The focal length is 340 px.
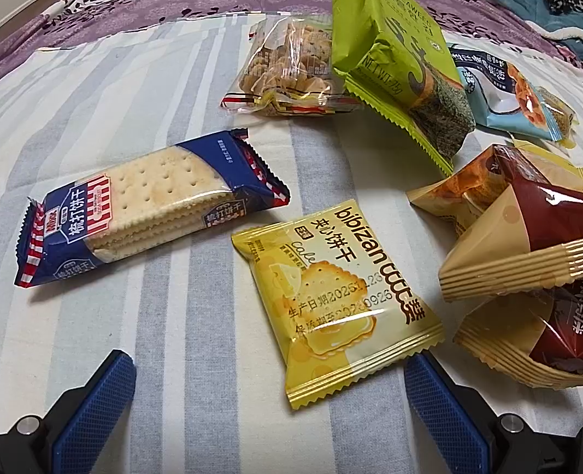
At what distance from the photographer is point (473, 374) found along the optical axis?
10.5 cm

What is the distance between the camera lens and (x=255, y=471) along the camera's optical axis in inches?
3.35

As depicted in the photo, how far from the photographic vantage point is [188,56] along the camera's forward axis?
0.278m

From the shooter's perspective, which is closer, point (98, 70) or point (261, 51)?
point (261, 51)

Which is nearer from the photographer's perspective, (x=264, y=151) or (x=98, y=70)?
(x=264, y=151)

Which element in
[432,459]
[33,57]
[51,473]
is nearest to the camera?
[51,473]

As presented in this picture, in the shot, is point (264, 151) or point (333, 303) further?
point (264, 151)

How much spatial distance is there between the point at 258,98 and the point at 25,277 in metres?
0.151

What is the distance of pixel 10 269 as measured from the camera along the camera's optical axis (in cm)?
12.4

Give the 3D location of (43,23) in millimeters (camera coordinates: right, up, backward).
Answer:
(-682, 635, -617)

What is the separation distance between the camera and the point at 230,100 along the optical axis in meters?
0.184

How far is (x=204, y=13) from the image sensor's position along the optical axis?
54.0 cm

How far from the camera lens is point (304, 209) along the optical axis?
14.8 cm

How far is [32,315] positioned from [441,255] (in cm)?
18.1

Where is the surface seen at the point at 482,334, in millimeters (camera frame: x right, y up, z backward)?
(65, -31, -96)

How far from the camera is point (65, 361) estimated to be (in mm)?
102

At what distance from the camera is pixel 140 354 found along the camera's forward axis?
0.107 m

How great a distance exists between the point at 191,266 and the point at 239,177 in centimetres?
4.1

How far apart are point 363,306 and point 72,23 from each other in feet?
3.178

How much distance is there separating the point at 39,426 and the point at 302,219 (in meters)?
0.115

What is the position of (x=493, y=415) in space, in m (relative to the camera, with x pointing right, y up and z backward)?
(0.054, -0.045, -0.068)

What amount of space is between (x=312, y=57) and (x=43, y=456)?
0.208 m

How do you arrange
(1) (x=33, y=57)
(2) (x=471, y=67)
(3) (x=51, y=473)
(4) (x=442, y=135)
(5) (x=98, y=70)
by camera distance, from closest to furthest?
(3) (x=51, y=473) → (4) (x=442, y=135) → (2) (x=471, y=67) → (5) (x=98, y=70) → (1) (x=33, y=57)
